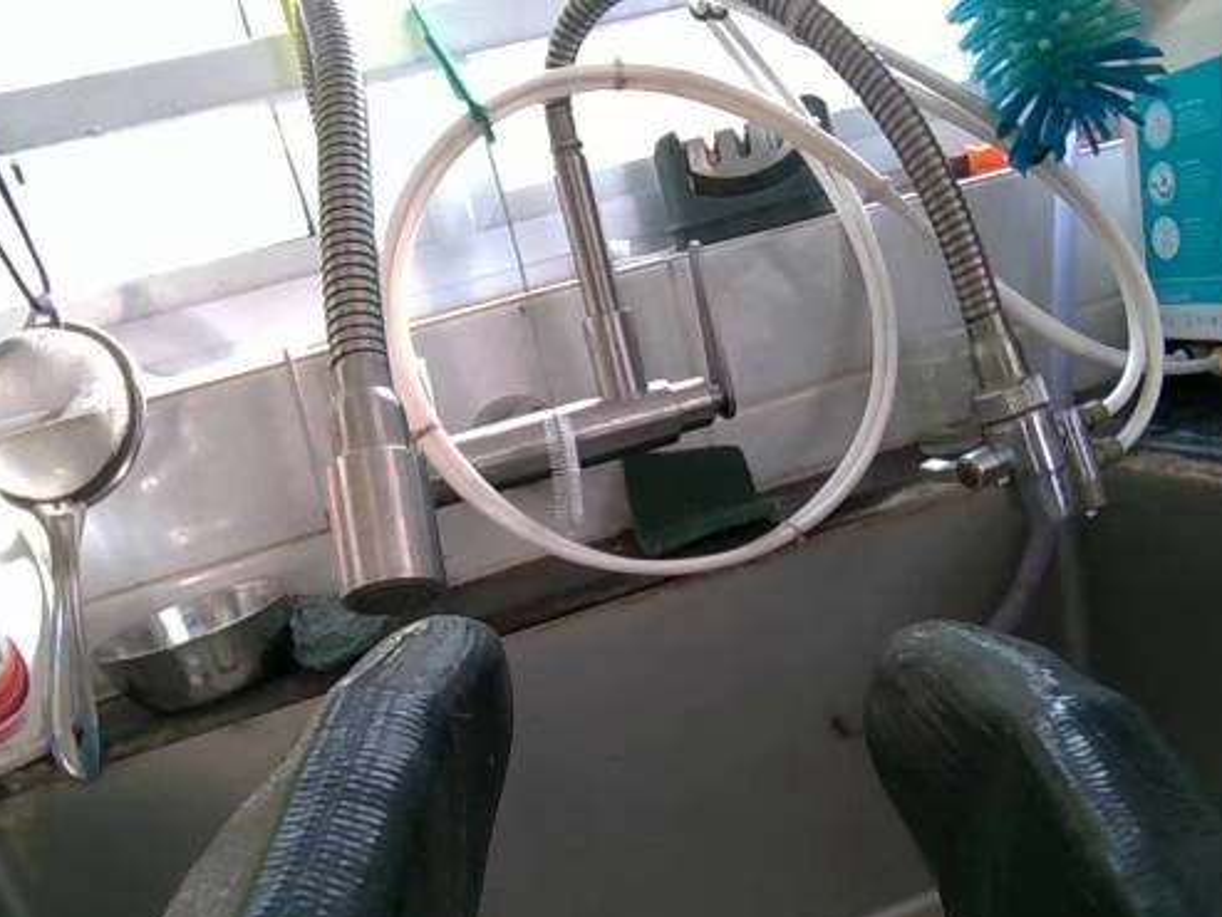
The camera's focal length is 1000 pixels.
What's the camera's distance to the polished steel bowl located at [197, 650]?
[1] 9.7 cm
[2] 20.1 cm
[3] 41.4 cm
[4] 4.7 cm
[3]
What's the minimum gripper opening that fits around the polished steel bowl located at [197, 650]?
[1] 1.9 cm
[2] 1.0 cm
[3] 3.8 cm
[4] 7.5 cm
[4]
